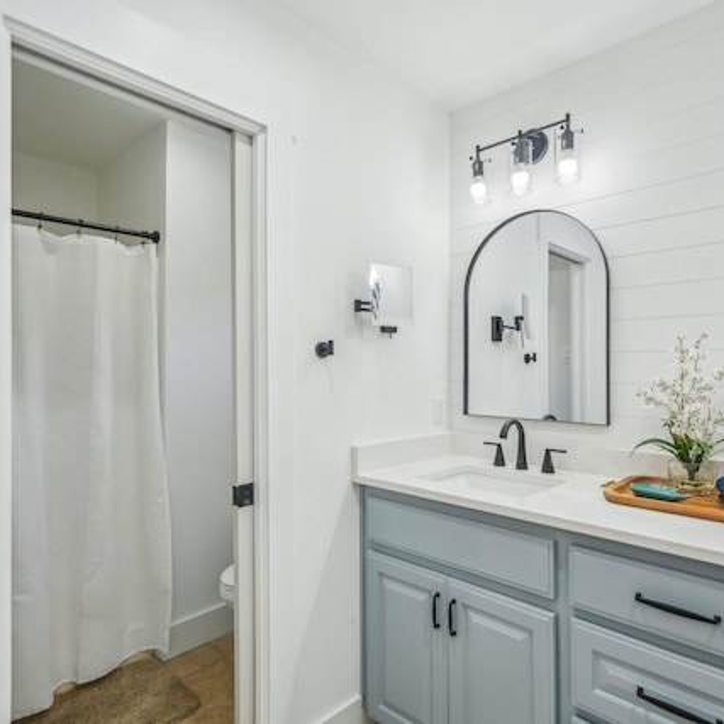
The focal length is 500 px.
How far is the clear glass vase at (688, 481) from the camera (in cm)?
157.0
